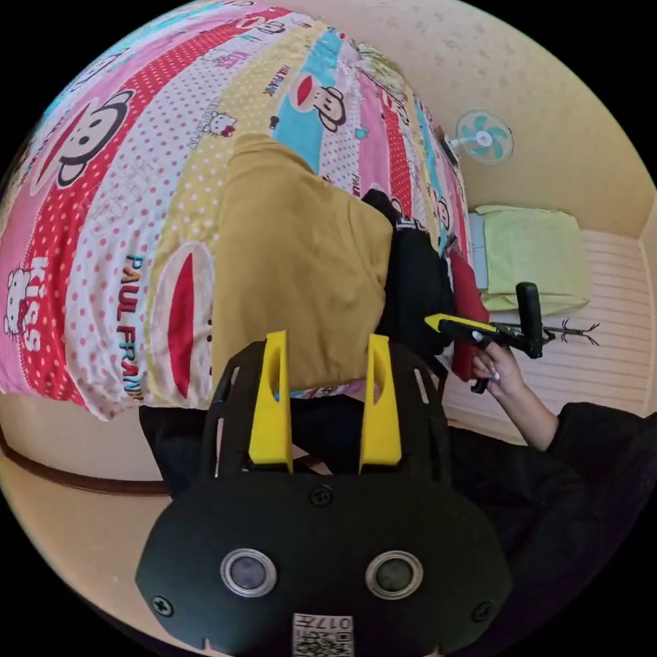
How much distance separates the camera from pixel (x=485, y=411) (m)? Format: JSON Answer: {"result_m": 1.800}
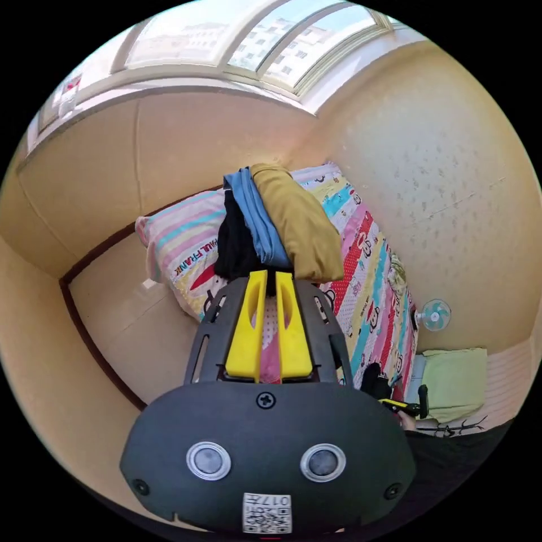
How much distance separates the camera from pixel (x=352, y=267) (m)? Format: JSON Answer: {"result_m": 0.910}
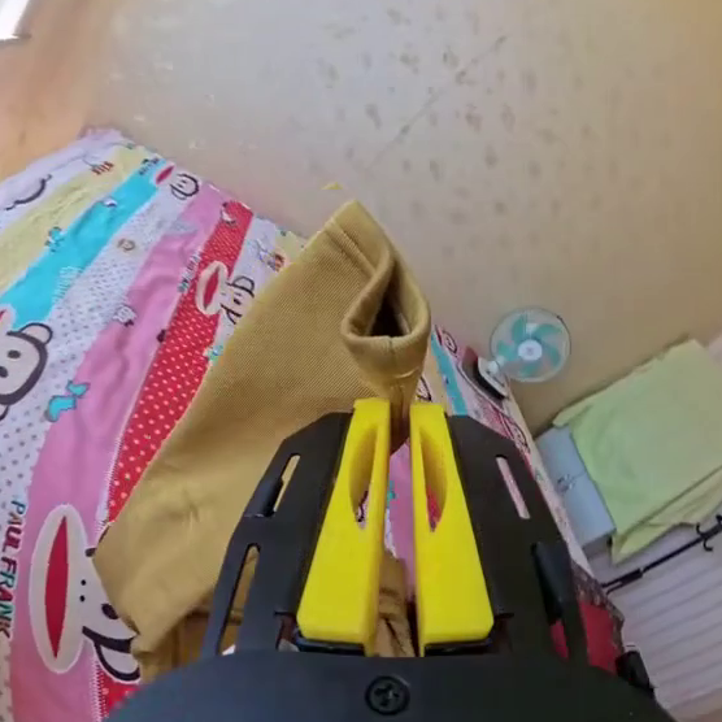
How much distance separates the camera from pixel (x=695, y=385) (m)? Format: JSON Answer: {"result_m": 1.737}
